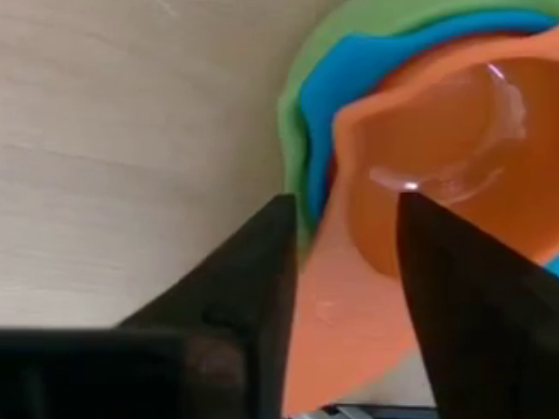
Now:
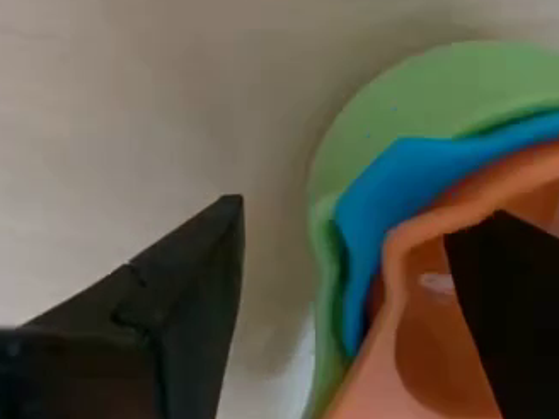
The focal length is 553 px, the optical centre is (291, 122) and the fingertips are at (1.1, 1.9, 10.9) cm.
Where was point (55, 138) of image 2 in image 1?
[79, 60]
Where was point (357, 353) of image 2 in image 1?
[320, 218]
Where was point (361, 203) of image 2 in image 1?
[317, 88]
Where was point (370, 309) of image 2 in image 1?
[329, 180]
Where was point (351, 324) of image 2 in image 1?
[314, 193]
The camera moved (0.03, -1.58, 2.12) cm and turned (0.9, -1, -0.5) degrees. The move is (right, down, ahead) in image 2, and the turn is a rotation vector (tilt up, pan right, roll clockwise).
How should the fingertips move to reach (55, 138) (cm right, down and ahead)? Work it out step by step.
Same point in image 1: (79, 60)
Lens distortion: small
Without the rotation = (79, 60) rotated by (-0.9, 1, 0.5) degrees = (91, 67)
Shift in y = 67 - 138 = -71 px
Pixels from centre = 67 - 122 = -55 px
Depth = (focal length × move down - pixels from centre × move ahead) / shift = (553 × (-1.58) - (-55) × 2.12) / (-71) = (-873.74 - (-116.6)) / (-71) = -757.14 / (-71) = 10.7 cm
Right of the camera = (x - centre x) × depth / focal length = (55 - 291) × 10.7 / 553 = -4.6 cm
Down from the camera = (y - centre y) × depth / focal length = (138 - 122) × 10.7 / 553 = 0.3 cm
From the fingertips = (right, down, depth) - fingertips = (-4.6, 0.3, 10.7) - (1.1, 1.9, 10.9) = (-5.7, -1.6, -0.2) cm
If I closed now, would that point be between the fingertips? no
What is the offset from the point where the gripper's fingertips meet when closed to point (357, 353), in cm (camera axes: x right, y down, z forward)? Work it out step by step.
Same point in image 1: (320, 218)
Lens distortion: small
Without the rotation = (320, 218) rotated by (-0.9, 1, 0.5) degrees = (329, 227)
Shift in y = 227 - 353 = -126 px
Pixels from centre = 227 - 122 = 105 px
Depth = (focal length × move down - pixels from centre × move ahead) / shift = (553 × (-1.58) - 105 × 2.12) / (-126) = (-873.74 - 222.6) / (-126) = -1096.34 / (-126) = 8.7 cm
Right of the camera = (x - centre x) × depth / focal length = (357 - 291) × 8.7 / 553 = 1.0 cm
Down from the camera = (y - centre y) × depth / focal length = (353 - 122) × 8.7 / 553 = 3.6 cm
From the fingertips = (right, down, depth) - fingertips = (1.0, 3.6, 8.7) - (1.1, 1.9, 10.9) = (-0.1, 1.7, -2.2) cm
If I closed now, would that point be between the fingertips? maybe
